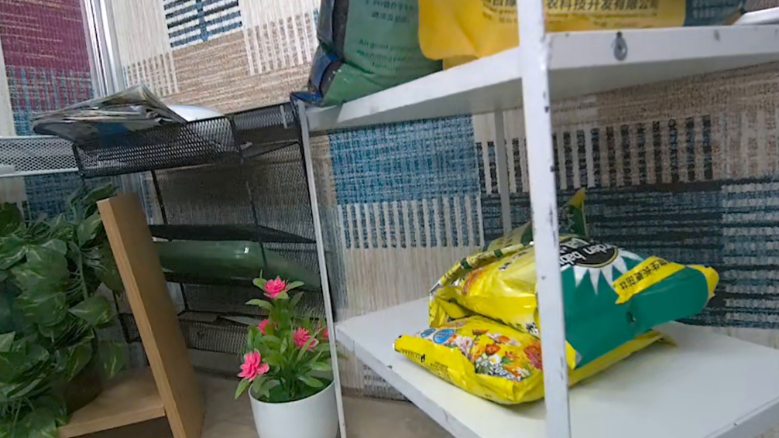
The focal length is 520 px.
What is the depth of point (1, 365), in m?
0.52
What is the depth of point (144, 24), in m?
0.87
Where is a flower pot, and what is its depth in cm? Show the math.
Position in the image: (297, 427)
Endpoints: (259, 437), (337, 423)
Apparent size = √((337 − 259)² + (437 − 423)²) = 79 px
Actual size ≈ 8.5 cm
Depth = focal length × actual size ÷ apparent size = 520 × 8.5 ÷ 79 = 55.9 cm
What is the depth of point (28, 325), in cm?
56.0
